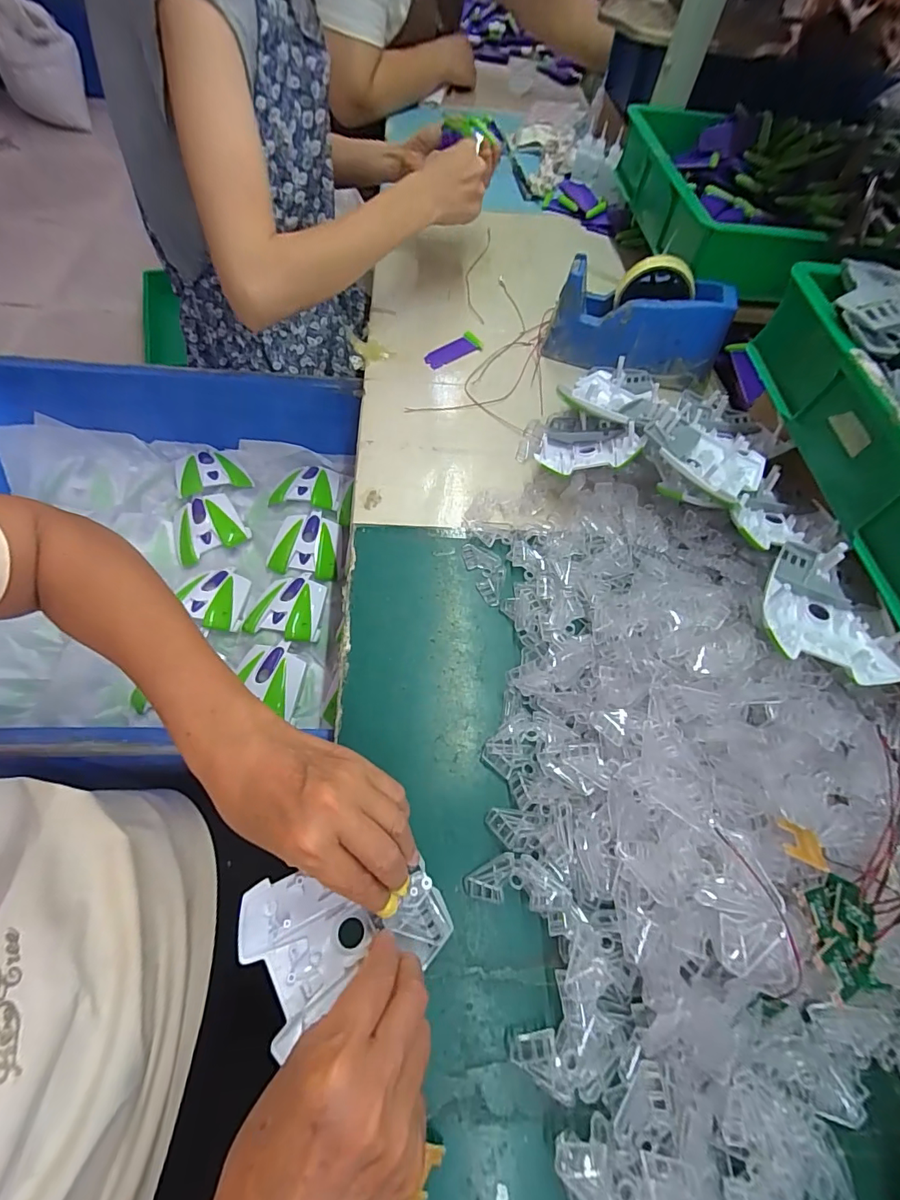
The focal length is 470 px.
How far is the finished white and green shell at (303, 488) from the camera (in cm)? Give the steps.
Opposite edges: (269, 497), (337, 502)
Physical size ≈ 10.2 cm
Size in pixels = √((337 − 269)² + (502 − 497)²) = 68 px
Depth = focal length × physical size ÷ size in pixels = 470 × 10.2 ÷ 68 = 70.5 cm
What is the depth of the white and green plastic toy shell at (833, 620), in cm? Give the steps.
Opposite edges: (843, 544), (843, 671)
Physical size ≈ 9.5 cm
Size in pixels = 671 − 544 = 127 px
Depth = focal length × physical size ÷ size in pixels = 470 × 9.5 ÷ 127 = 35.2 cm
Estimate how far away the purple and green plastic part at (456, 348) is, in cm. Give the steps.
Opposite edges: (425, 363), (479, 339)
Physical size ≈ 7.5 cm
Size in pixels = √((479 − 425)² + (363 − 339)²) = 59 px
Depth = focal length × physical size ÷ size in pixels = 470 × 7.5 ÷ 59 = 59.7 cm
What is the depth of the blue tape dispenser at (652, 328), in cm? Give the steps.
Opposite edges: (550, 320), (733, 319)
Physical size ≈ 21.6 cm
Size in pixels = √((733 − 550)² + (320 − 319)²) = 183 px
Depth = focal length × physical size ÷ size in pixels = 470 × 21.6 ÷ 183 = 55.5 cm
